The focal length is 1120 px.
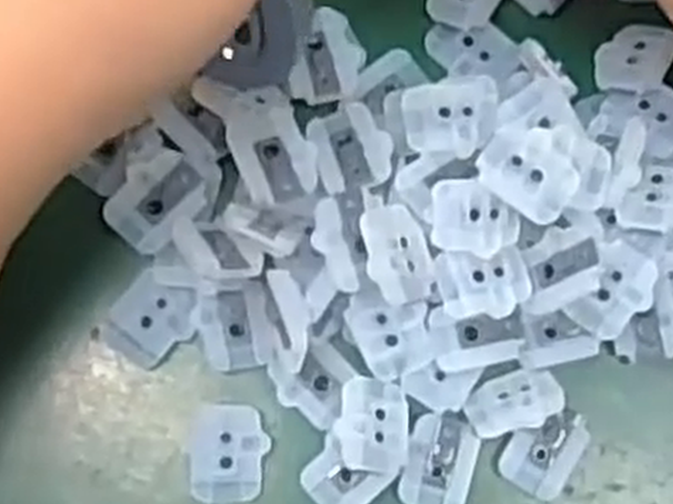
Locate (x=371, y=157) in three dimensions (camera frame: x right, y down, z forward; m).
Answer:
(0.008, -0.021, 0.249)

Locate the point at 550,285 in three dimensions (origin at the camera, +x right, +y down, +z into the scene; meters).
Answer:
(0.048, 0.007, 0.246)

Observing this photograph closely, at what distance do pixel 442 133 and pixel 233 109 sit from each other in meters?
0.048

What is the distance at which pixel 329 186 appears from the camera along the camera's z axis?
248mm

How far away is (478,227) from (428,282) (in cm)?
1.6

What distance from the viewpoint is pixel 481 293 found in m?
0.246

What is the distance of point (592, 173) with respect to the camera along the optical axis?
246 mm

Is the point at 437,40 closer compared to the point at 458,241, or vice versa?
the point at 458,241

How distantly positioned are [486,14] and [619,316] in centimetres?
7.8

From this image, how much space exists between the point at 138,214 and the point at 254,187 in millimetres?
27

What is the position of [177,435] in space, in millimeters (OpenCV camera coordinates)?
(-35, 41, 254)

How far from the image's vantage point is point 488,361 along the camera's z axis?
252 millimetres

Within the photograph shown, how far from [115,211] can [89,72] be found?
2.39 inches

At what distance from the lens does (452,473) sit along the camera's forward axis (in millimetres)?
250

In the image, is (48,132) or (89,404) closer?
(48,132)

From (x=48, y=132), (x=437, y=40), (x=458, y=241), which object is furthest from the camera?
(x=437, y=40)

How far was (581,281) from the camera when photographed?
243mm

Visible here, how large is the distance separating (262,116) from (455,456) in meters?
0.088

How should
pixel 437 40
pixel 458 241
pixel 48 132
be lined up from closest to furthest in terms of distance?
pixel 48 132 → pixel 458 241 → pixel 437 40

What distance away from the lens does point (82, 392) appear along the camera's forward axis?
0.255 meters

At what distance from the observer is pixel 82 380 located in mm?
256

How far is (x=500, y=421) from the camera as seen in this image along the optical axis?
24.6cm
